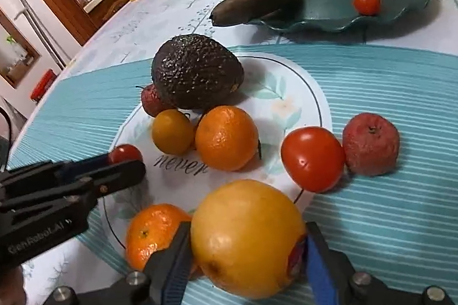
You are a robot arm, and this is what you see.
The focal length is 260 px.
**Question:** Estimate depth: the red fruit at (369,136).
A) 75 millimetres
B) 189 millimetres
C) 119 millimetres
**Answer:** C

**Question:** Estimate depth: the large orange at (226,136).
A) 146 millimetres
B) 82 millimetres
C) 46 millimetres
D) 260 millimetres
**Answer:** A

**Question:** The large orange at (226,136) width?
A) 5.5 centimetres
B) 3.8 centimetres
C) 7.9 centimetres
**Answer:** B

